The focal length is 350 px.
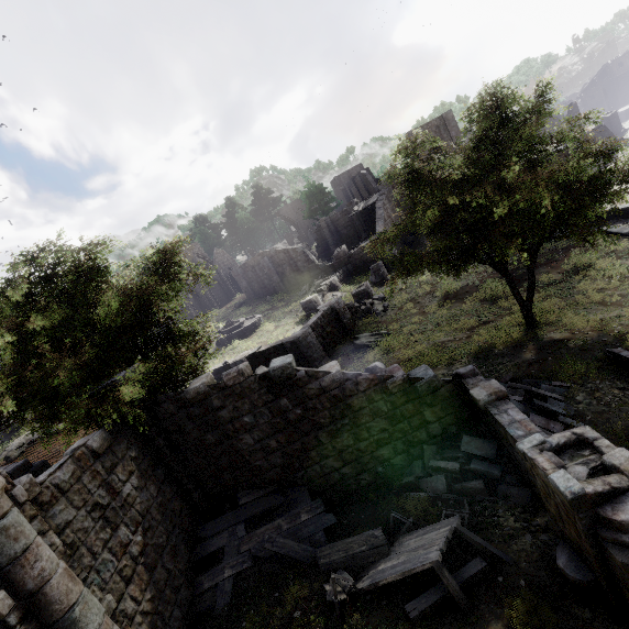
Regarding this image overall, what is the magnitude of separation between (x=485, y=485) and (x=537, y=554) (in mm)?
1918

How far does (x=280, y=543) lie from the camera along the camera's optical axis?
31.1 feet

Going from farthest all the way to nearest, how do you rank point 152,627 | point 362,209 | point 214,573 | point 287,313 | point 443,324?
1. point 362,209
2. point 287,313
3. point 443,324
4. point 214,573
5. point 152,627

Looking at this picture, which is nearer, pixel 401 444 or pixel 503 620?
pixel 503 620

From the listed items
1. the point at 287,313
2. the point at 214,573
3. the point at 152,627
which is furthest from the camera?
the point at 287,313

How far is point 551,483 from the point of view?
17.7 feet

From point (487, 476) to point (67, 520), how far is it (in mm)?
9637

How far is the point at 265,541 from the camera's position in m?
9.63

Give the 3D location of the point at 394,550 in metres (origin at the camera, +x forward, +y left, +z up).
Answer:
(8.11, -1.87, -5.51)

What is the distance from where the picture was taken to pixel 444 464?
9.80 meters

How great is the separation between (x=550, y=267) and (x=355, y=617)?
19.6 metres

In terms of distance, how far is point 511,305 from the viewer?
17.8m

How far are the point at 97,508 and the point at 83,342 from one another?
780cm

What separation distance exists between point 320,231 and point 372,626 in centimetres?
4573

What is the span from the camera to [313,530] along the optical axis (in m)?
9.73

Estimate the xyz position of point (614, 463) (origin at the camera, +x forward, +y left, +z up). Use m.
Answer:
(5.38, -4.75, -2.36)

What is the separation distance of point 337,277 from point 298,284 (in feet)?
28.8

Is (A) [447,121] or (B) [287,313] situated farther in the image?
(A) [447,121]

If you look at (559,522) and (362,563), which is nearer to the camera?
(559,522)

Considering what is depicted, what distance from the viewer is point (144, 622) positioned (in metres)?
7.46

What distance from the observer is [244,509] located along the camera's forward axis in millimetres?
10410

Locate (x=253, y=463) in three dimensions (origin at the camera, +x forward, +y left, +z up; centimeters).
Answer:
(1057, 181, -446)

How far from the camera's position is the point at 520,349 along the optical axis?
13995mm
